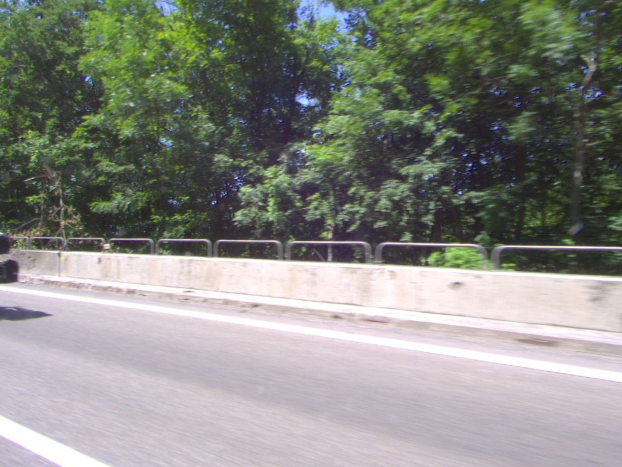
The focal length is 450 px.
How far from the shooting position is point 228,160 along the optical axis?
16999 mm

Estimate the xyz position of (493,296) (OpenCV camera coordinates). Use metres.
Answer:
(2.79, 0.93, 6.84)

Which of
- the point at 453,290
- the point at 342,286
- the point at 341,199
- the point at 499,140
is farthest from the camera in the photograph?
the point at 341,199

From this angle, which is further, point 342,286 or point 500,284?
point 342,286

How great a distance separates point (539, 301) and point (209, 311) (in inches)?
221

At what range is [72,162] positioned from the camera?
82.8 feet

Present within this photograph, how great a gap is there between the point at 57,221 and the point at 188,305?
50.6 feet

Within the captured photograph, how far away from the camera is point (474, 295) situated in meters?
7.00

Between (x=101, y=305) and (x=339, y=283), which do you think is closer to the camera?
(x=339, y=283)

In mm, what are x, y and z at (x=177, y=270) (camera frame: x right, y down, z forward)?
(-3146, 827, 10902)

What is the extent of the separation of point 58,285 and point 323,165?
8012 millimetres

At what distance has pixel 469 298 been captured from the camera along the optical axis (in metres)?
7.07

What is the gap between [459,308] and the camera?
23.3 feet

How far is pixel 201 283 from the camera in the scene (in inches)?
410

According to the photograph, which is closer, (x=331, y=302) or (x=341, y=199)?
(x=331, y=302)

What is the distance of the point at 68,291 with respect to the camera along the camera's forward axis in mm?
11275

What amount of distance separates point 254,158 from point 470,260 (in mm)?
9136

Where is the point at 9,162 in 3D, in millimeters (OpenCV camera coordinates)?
(-16266, -3705, 25152)

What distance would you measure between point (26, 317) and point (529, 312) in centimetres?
831

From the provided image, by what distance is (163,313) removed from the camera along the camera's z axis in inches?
328

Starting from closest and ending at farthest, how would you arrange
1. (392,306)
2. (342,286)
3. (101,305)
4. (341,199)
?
(392,306) → (342,286) → (101,305) → (341,199)

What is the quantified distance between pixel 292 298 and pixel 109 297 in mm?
4313

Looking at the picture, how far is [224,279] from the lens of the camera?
1002 cm
